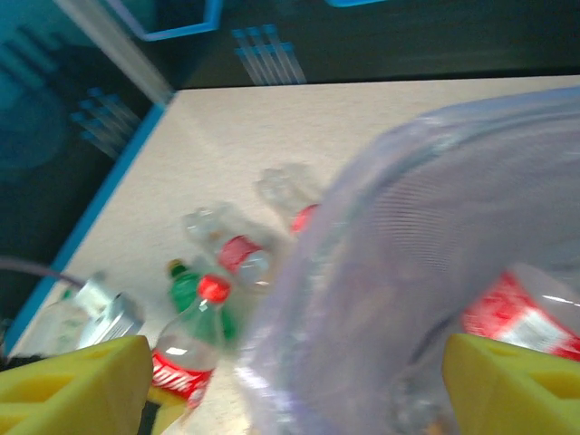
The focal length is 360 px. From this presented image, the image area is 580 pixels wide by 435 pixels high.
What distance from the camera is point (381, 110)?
1.962 feet

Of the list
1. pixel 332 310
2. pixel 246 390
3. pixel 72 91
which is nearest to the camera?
pixel 246 390

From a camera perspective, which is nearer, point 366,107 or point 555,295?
point 555,295

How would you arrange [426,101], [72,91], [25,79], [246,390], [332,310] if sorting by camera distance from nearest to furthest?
1. [246,390]
2. [332,310]
3. [426,101]
4. [25,79]
5. [72,91]

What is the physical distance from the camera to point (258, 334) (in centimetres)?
17.4

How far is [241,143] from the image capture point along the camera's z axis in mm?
705

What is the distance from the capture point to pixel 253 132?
0.71m

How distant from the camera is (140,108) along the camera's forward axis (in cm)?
91.0

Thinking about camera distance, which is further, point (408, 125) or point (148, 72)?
point (148, 72)

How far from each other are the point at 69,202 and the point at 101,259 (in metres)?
0.19

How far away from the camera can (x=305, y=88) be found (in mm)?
707

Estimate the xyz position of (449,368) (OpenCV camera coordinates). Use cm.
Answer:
(4.1, 3.8, 9.0)

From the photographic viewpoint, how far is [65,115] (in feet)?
2.50

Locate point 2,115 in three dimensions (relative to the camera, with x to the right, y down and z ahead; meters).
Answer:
(-0.553, -0.202, 0.672)

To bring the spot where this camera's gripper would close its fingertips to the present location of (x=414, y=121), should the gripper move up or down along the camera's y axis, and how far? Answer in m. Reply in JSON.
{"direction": "up", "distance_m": 0.090}

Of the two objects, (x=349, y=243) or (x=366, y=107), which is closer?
(x=349, y=243)

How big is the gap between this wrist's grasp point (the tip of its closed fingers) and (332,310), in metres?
0.10

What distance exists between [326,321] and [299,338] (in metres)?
0.02

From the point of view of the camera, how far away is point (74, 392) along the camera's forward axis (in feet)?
0.21

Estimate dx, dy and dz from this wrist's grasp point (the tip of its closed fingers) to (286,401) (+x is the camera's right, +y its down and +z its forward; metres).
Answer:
(-0.003, 0.045, 0.063)

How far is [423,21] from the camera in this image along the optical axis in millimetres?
510

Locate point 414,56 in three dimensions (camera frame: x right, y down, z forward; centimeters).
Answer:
(19.8, -26.5, 56.6)

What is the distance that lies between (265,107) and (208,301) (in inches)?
19.63

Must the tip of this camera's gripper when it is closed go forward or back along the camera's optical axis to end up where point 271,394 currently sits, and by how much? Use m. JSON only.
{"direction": "forward", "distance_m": 0.066}

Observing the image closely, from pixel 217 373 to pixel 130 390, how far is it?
0.45m

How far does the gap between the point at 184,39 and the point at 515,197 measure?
727mm

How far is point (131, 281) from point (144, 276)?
30 mm
